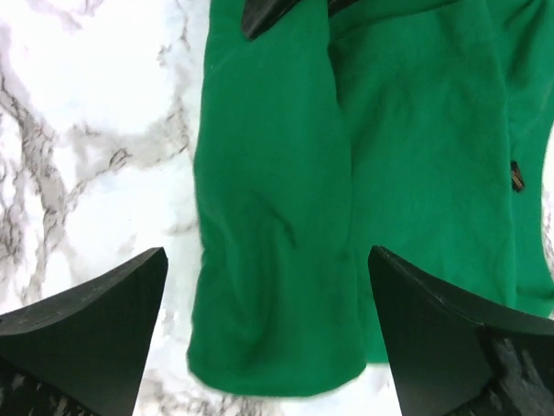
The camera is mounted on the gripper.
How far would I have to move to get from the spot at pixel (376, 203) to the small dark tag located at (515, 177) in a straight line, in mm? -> Around 84 millimeters
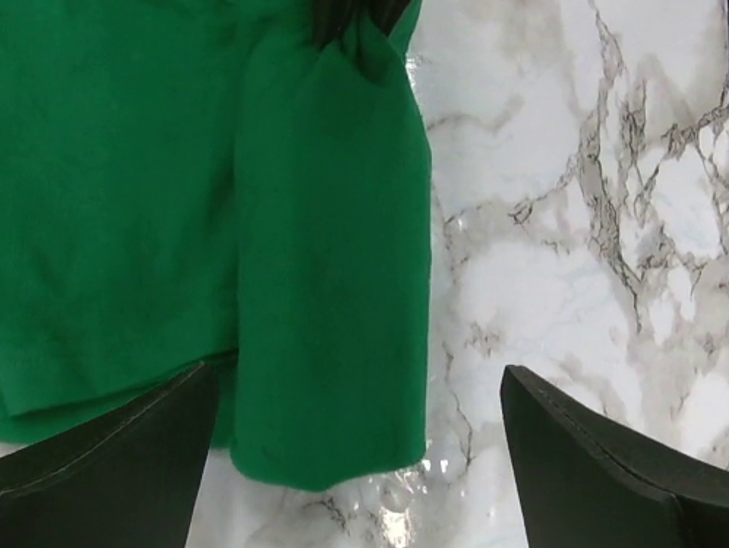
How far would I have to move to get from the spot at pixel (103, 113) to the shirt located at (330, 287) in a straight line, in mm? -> Around 113 millimeters
